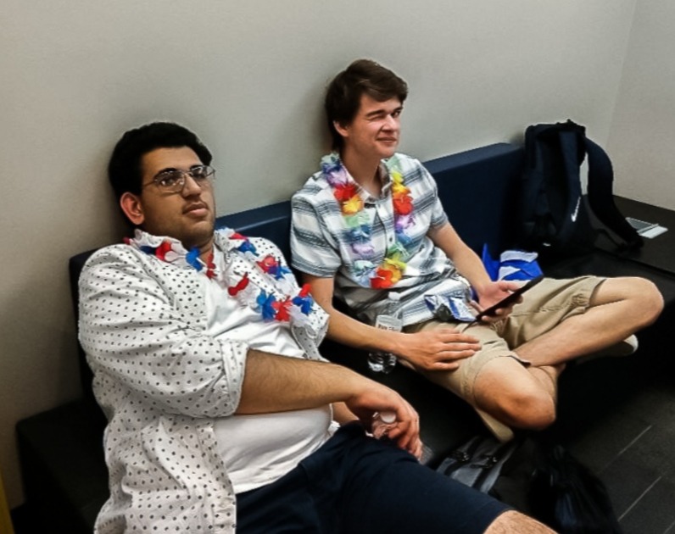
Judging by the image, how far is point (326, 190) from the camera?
198cm

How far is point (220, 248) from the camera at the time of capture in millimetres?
1634

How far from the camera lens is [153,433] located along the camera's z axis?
4.22ft

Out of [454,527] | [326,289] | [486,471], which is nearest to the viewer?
[454,527]

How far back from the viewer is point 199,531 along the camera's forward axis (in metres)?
1.23

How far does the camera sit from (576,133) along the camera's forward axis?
2.64 metres

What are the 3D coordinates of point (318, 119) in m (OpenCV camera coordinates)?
(-0.06, -0.46, 2.06)

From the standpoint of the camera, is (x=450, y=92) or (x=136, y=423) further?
(x=450, y=92)

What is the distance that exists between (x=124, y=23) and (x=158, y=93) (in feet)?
0.60

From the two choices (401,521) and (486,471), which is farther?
(486,471)

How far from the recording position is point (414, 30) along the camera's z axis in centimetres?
223

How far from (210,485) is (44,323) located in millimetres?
686

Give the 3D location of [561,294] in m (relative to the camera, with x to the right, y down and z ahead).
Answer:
(0.73, 0.09, 2.17)

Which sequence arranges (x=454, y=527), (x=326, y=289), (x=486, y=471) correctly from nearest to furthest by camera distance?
(x=454, y=527) < (x=486, y=471) < (x=326, y=289)

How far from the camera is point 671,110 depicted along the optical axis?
313 cm

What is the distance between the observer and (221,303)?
1.49m

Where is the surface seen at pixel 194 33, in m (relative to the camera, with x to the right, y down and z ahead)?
(-0.36, -0.59, 1.68)

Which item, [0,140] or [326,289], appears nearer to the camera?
[0,140]

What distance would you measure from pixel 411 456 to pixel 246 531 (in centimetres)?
39

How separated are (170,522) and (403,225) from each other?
1.18m

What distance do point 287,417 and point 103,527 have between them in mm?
409

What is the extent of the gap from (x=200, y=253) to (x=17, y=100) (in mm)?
516

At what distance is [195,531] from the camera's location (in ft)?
4.04
